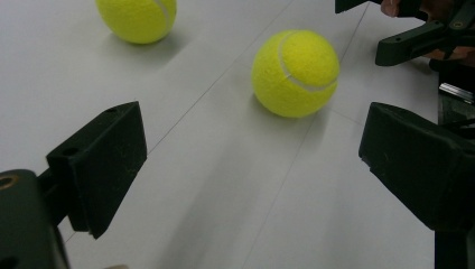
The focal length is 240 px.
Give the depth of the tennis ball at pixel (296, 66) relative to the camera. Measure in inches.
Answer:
About 6.4 inches.
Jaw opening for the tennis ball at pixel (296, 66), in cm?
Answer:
About 6.0 centimeters.
